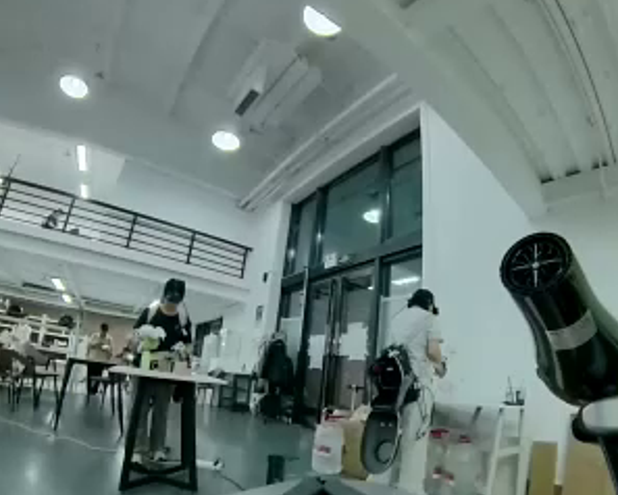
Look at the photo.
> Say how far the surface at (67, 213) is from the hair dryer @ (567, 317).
Approximately 7.20 meters.
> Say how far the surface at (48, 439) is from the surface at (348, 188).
Approximately 5.68 meters.
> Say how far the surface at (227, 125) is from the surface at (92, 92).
Approximately 2.82 meters.
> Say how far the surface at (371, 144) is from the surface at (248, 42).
Approximately 2.59 meters.
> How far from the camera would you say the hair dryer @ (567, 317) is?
Approximately 0.16 meters.
